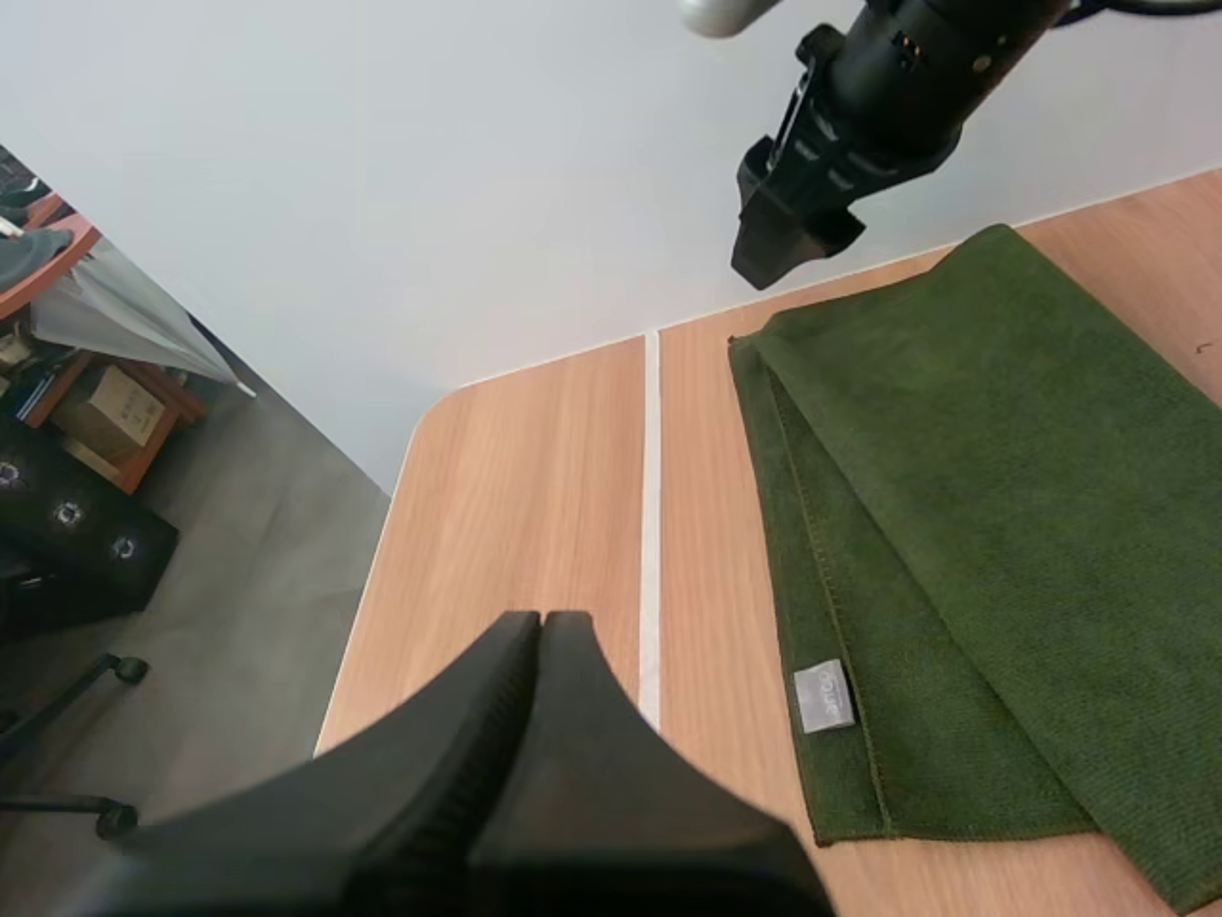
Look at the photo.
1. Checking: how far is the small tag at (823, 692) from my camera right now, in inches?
13.8 inches
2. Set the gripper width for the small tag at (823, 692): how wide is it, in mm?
26 millimetres
